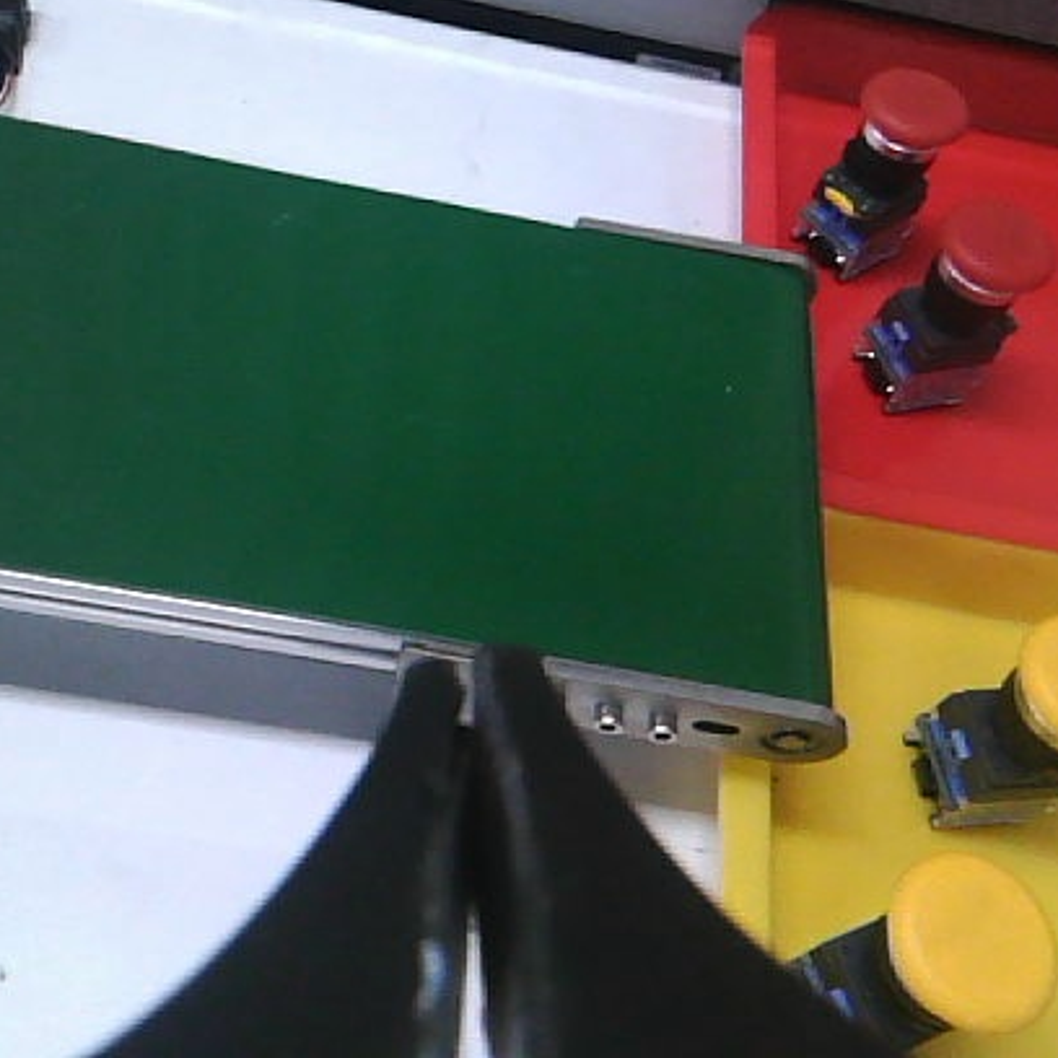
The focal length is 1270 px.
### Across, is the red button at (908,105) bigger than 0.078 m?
nope

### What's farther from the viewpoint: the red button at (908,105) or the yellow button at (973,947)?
the red button

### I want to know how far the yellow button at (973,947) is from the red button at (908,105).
approximately 0.284 m

